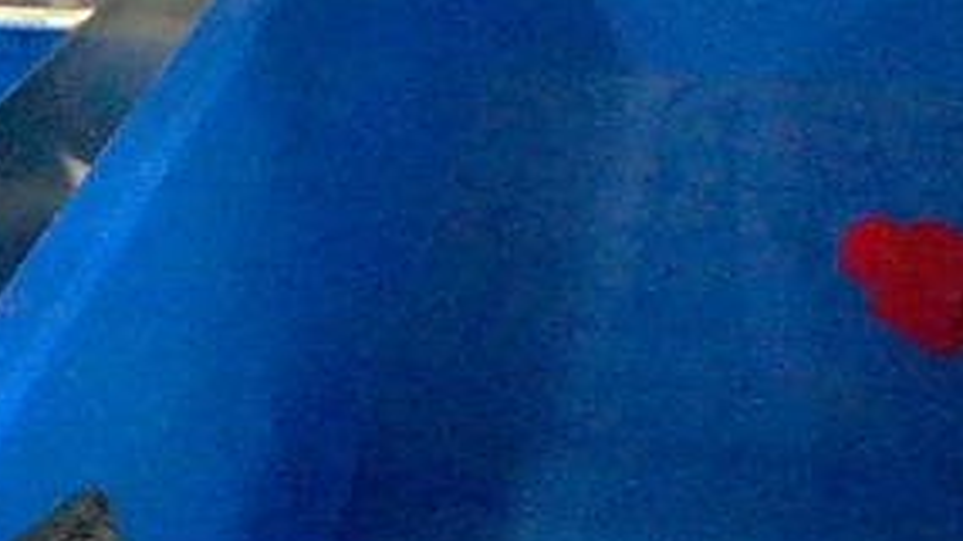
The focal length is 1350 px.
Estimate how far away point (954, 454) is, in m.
0.458
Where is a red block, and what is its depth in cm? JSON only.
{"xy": [927, 275], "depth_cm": 48.3}
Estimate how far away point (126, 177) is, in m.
0.289
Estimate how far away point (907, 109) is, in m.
0.631
